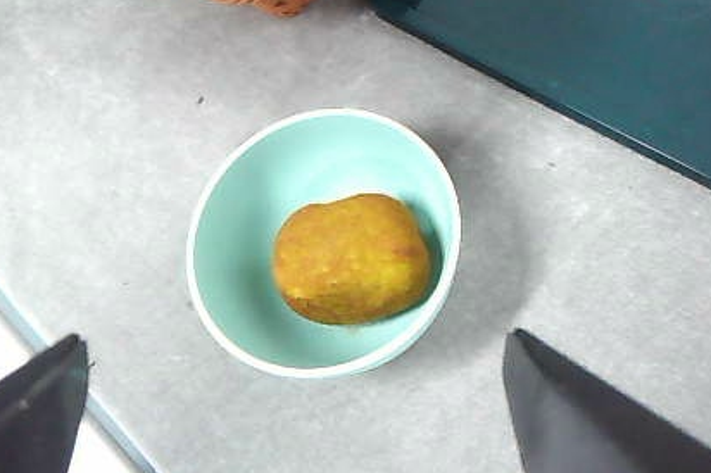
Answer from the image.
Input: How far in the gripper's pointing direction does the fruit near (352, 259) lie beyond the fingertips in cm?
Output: around 18.8 centimetres
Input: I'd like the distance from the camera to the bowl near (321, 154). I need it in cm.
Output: around 37.8 centimetres
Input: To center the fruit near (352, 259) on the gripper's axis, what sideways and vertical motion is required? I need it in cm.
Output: 2.4 centimetres right, 8.2 centimetres down
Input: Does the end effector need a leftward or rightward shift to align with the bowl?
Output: right
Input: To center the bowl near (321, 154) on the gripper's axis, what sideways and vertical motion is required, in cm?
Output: 1.3 centimetres right, 5.8 centimetres down
